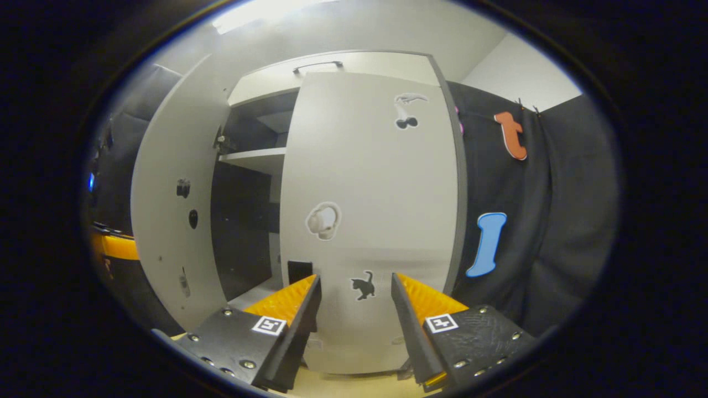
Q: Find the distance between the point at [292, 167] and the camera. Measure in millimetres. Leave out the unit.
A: 249
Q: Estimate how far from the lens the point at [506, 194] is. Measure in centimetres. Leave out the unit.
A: 49.8
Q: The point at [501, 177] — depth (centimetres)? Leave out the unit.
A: 49.8
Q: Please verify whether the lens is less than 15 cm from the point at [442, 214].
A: no
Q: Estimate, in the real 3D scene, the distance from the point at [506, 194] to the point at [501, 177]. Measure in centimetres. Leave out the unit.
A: 7.7
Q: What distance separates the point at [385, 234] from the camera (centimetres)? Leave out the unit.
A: 24.1
